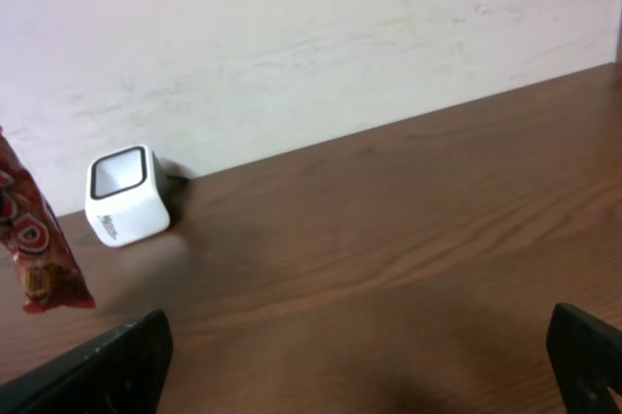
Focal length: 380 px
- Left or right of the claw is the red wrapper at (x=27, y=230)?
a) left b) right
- a
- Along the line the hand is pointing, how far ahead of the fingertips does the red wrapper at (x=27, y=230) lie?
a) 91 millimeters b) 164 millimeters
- b
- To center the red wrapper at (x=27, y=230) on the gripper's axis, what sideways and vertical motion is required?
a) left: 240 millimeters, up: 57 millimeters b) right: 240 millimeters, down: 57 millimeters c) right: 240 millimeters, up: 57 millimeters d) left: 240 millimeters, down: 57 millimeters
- d
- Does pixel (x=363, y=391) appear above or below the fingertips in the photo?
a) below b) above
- a
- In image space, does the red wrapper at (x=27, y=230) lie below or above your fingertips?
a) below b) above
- b
